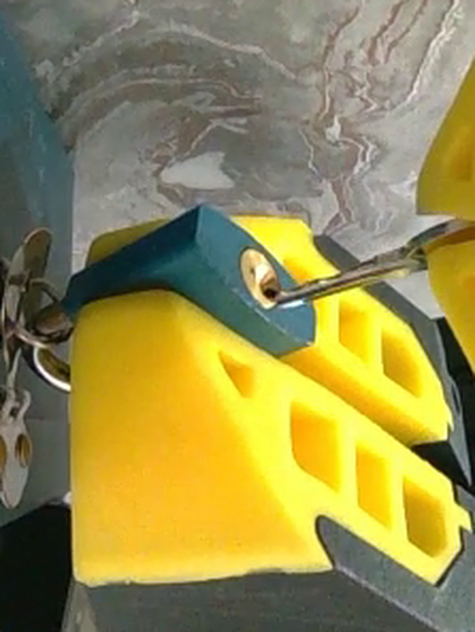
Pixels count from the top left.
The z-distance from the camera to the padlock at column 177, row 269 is 4.0 in.
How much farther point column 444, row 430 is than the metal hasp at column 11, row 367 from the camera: 1.0 in.
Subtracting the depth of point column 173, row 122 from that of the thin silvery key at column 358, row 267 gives -2.6 in.
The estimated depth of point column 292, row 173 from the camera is 8.0 in.
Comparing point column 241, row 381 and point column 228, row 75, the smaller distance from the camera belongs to point column 241, row 381.
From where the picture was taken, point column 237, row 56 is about 5.9 in away.
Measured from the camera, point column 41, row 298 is 4.7 in away.
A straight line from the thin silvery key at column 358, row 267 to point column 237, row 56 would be 2.3 in long.
